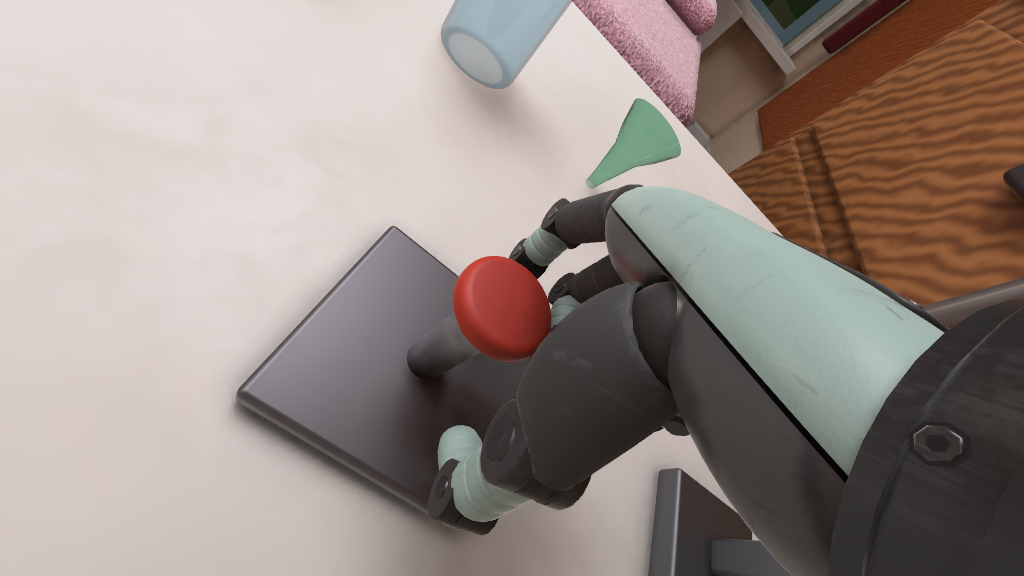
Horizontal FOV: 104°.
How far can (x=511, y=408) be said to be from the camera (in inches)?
3.97

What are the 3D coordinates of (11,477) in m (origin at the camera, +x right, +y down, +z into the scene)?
(-0.147, 0.056, 0.117)

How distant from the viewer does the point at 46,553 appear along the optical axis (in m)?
0.115

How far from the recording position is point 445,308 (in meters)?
0.214

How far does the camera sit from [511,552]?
0.633 feet

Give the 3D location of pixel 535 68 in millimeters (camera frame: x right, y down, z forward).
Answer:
(24, -227, 413)

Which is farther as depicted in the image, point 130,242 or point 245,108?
point 245,108

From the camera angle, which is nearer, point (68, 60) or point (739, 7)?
point (68, 60)

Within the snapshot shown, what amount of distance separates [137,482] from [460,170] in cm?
22.9

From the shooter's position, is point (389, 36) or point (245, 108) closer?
point (245, 108)

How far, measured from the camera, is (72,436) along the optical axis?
12.7 centimetres

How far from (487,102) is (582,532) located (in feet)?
1.048

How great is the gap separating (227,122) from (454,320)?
0.519ft

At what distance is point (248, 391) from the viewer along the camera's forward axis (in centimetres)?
14.9

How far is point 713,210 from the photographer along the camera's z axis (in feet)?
0.285

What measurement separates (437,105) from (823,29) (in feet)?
9.397

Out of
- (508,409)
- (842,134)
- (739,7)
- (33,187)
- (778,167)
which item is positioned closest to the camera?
(508,409)

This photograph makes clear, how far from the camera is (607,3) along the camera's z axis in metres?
0.659

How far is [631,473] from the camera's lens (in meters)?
0.259

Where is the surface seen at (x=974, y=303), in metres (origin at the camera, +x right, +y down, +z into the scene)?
(0.256, 0.009, 0.221)

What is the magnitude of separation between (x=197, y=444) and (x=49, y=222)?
0.097 m

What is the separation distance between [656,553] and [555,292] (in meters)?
0.182

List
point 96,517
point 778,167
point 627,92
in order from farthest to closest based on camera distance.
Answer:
point 778,167, point 627,92, point 96,517
